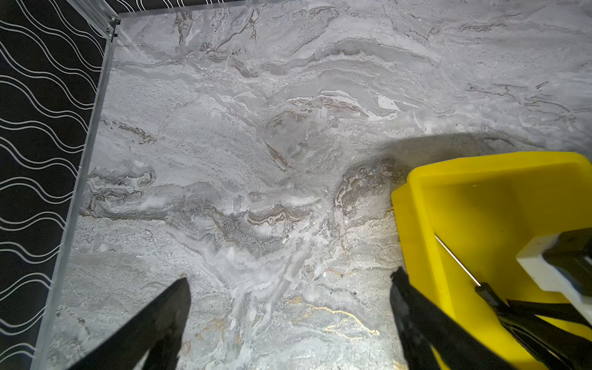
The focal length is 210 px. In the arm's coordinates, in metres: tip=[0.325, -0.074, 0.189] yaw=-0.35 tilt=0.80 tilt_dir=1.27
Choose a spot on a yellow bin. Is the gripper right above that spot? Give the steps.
Yellow bin: at (490, 201)
Where the gripper would land: (301, 267)
Gap right in the picture ≈ 0.249 m
Gap up in the picture ≈ 0.075 m
Picture right, in the arm's axes = (cos(yaw), sin(yaw)) = (cos(-0.35), sin(-0.35)) = (0.939, -0.343)
Picture up, in the arm's axes = (-sin(yaw), cos(yaw)) = (0.343, 0.939)
Move = gap right × picture right + gap up × picture up = 0.249 × (0.939, -0.343) + 0.075 × (0.343, 0.939) = (0.260, -0.015) m
Target = tip + move = (0.325, -0.074) + (0.260, -0.015) = (0.585, -0.089) m
Length of the move = √(0.260² + (-0.015)²) = 0.260 m
Lined up (within 0.02 m)? 0.260 ≥ 0.02, so no
